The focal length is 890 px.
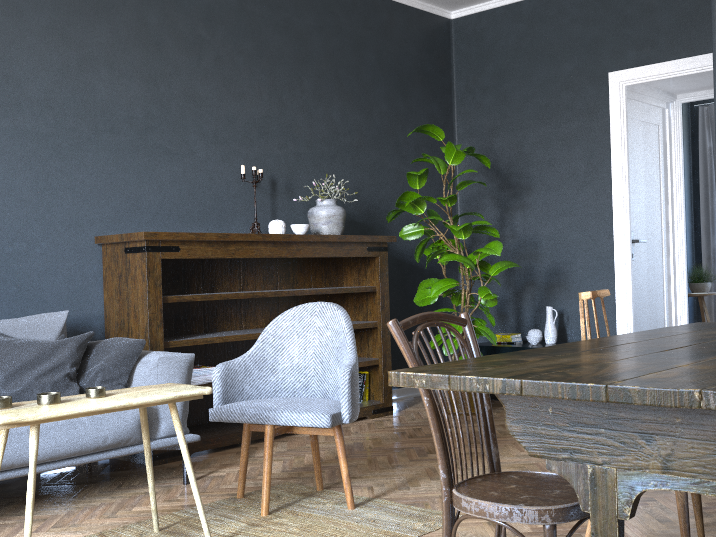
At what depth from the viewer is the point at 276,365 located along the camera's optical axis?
3.81 m

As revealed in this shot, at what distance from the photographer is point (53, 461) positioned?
354cm

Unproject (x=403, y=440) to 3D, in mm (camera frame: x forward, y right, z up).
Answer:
(4882, 252, -950)

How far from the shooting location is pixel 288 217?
5.74 meters

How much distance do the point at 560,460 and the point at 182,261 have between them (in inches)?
144

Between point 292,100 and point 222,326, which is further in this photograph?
point 292,100

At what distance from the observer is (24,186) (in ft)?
14.6

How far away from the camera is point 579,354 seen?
6.52 feet

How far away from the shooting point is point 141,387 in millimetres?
3170

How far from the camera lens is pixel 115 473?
14.2 ft

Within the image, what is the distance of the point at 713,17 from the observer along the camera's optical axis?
4.56m

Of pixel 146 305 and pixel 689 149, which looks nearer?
pixel 146 305

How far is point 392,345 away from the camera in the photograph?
254 inches

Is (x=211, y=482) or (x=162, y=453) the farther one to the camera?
(x=162, y=453)

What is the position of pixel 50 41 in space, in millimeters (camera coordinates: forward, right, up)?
(4577, -1565, 1156)

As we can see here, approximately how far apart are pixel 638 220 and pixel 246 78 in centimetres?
298

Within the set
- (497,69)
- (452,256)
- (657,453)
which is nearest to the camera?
(657,453)

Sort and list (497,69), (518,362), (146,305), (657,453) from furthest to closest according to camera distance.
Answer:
(497,69) > (146,305) > (518,362) > (657,453)

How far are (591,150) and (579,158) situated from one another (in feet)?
0.35

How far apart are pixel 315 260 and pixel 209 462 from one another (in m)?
1.77

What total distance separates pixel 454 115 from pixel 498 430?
295 centimetres

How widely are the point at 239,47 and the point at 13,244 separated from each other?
1.91m

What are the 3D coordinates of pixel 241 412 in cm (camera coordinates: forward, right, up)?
(351, -46, -57)
